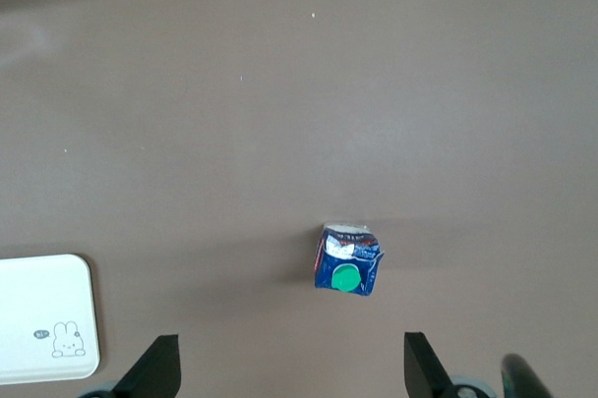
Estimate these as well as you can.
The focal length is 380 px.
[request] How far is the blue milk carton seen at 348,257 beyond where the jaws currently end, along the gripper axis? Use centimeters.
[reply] 27.6 centimeters.
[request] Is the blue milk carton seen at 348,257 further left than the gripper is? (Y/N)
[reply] N.
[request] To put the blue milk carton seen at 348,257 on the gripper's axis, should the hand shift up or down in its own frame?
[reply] Down.
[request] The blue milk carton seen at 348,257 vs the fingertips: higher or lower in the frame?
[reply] Higher.
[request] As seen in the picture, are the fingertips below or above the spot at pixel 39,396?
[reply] Above.
